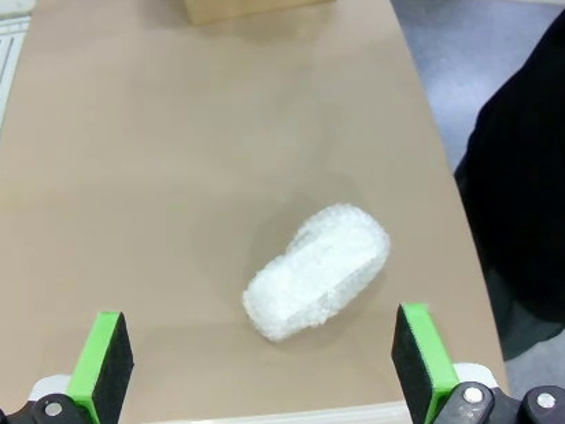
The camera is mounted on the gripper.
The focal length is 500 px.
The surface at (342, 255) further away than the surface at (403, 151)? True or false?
false
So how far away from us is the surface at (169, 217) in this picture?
approximately 56.7 centimeters
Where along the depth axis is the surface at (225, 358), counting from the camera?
approximately 49.8 centimeters
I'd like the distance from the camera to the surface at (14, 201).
approximately 56.3 centimeters
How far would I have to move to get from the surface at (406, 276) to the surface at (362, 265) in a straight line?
approximately 10.5 centimeters
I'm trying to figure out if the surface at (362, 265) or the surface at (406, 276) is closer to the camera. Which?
the surface at (362, 265)
